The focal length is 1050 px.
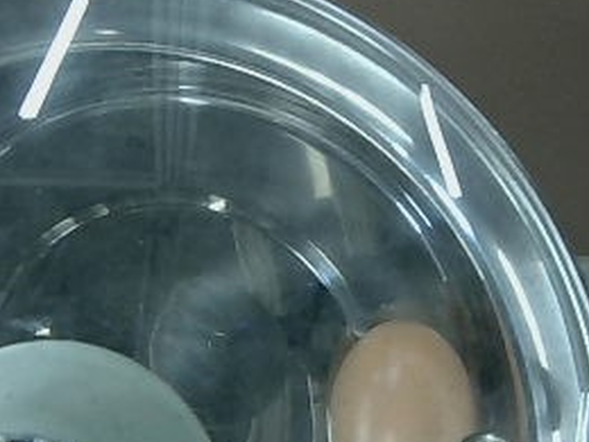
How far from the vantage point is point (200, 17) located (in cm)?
24.8

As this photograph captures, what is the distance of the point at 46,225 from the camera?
0.319 m

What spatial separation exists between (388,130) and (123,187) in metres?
0.100

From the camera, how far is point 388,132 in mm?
252

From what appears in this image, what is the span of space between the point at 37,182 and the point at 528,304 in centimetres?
14.8

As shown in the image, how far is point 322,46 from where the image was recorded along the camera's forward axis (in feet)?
0.800

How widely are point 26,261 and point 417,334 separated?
0.122 m

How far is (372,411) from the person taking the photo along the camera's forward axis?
0.994 feet

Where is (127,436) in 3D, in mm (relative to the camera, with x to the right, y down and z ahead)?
(-33, 42, 208)

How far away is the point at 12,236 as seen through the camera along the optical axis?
12.46 inches

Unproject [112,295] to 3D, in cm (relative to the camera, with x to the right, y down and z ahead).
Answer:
(-5.8, 2.4, 33.3)

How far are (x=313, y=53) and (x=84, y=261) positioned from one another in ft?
0.396

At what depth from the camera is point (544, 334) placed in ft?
0.801

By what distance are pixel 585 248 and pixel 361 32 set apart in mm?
161

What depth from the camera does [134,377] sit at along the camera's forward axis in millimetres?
221

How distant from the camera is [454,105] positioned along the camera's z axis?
0.237 meters

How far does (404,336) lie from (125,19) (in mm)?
121

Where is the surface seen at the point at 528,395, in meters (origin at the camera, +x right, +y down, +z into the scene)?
(0.056, 0.041, 0.250)
